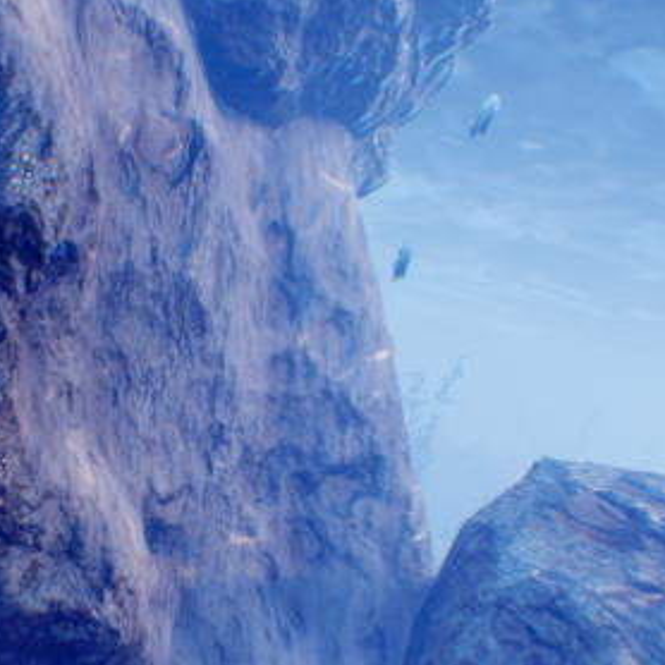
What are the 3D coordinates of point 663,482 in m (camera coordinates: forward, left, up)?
(9.47, -3.65, -1.79)

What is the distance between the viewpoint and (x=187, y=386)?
748cm

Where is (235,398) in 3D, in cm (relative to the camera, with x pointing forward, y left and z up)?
(803, 104, -71)

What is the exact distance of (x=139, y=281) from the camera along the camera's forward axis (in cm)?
679

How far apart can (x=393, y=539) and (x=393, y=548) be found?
12 cm

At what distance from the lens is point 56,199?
443cm

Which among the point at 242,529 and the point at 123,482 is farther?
the point at 242,529

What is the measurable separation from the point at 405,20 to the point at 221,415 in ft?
17.7

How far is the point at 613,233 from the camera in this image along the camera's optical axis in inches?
1141

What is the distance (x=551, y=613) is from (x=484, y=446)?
35.8 meters

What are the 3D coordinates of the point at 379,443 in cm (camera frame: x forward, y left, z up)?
(968, -53, -142)

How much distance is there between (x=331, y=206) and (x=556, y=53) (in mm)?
8886

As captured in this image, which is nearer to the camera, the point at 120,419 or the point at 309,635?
the point at 120,419

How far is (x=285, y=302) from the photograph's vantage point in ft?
31.0

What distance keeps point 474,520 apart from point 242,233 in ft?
13.6

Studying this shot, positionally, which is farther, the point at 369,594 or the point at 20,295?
the point at 369,594

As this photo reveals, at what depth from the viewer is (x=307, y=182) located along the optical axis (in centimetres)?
1012

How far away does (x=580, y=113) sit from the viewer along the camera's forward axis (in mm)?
19899

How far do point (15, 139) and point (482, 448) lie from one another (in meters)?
39.5

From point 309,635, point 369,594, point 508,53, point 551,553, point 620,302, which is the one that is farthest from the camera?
point 620,302

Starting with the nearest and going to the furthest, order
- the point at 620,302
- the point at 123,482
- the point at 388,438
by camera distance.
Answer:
1. the point at 123,482
2. the point at 388,438
3. the point at 620,302

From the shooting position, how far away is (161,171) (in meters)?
7.09

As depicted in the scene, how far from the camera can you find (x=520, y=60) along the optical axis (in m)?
18.0
